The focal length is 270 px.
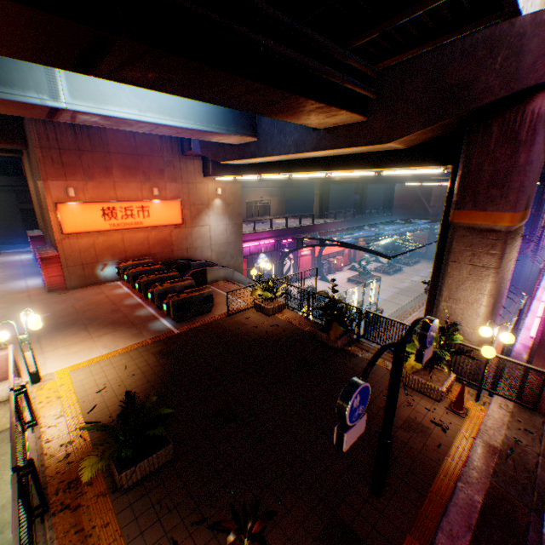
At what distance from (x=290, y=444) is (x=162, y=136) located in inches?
700

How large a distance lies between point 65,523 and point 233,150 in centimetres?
1407

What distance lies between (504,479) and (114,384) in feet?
31.6

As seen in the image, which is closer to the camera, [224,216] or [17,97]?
[17,97]

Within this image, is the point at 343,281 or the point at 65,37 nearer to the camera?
the point at 65,37

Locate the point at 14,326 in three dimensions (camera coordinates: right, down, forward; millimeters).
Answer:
(-10677, 2234, 11258)

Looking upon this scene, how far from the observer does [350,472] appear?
18.2ft

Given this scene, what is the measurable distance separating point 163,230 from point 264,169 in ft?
26.7

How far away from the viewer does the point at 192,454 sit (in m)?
5.91

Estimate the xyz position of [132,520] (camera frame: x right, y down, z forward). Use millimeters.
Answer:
(-2428, 4302, 4723)

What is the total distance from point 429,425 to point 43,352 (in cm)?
1222

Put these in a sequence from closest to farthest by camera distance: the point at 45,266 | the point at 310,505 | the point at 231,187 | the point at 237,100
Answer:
the point at 310,505 < the point at 237,100 < the point at 45,266 < the point at 231,187

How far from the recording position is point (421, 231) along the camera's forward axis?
1281 inches

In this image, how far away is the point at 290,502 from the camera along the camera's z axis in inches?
197

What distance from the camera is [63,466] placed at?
5.63 metres

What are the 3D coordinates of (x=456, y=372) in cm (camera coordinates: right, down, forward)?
(597, 325, 886)

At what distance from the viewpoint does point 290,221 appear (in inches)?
1837

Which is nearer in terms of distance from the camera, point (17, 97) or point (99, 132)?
point (17, 97)

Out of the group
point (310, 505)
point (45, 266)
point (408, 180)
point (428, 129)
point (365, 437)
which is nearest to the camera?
point (310, 505)

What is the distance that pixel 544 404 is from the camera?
23.0 feet

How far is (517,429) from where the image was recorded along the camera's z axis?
6.56m

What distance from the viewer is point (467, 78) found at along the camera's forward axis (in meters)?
6.71

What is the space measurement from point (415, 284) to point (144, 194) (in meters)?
32.4
